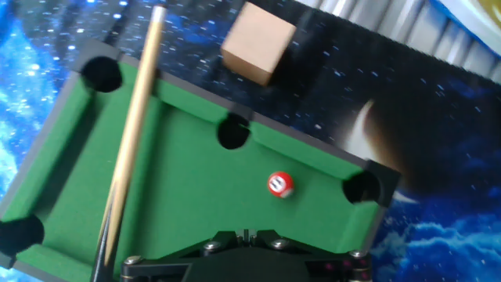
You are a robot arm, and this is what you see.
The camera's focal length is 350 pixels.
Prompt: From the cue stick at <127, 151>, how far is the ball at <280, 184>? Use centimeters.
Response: About 14.7 cm.

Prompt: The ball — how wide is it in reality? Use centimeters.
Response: About 2.4 cm.

